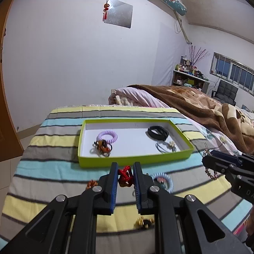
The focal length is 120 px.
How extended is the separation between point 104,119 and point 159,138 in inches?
6.65

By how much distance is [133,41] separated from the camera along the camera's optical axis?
130.5cm

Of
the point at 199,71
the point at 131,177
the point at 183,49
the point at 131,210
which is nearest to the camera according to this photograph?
the point at 131,177

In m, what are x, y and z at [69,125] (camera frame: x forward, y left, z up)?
(0.356, 0.185, 0.007)

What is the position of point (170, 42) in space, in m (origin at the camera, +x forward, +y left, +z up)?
(1.728, -0.820, 1.602)

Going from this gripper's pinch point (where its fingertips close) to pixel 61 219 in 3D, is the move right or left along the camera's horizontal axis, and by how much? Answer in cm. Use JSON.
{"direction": "left", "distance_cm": 3.5}

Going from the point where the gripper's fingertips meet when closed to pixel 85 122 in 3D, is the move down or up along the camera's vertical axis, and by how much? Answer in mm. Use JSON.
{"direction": "up", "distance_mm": 55}

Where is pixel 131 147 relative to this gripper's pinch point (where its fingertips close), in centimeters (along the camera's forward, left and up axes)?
(17.3, -1.5, -0.8)

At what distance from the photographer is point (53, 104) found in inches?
43.32

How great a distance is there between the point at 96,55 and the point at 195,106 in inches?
43.97

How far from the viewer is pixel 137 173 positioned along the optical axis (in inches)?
3.81

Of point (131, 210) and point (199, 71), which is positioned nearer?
point (131, 210)

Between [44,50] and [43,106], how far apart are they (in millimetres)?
578

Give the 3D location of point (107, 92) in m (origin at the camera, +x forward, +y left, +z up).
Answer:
(1.485, 0.249, 0.441)

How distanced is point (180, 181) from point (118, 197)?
5.45 inches

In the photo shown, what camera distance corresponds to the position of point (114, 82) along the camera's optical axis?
4.843 ft

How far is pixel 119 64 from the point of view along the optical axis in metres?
1.392

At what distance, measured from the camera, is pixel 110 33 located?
106.8 cm

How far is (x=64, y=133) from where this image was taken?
1.036 ft

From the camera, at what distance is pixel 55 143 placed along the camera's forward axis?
0.901 feet

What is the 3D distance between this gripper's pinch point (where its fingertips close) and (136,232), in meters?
0.119

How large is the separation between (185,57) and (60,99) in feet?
8.546

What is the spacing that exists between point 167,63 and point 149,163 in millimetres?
2247

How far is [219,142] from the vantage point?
0.448 metres

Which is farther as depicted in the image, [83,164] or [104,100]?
[104,100]

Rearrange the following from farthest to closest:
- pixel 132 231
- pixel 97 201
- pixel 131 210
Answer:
1. pixel 131 210
2. pixel 132 231
3. pixel 97 201

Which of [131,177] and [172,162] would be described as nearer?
[131,177]
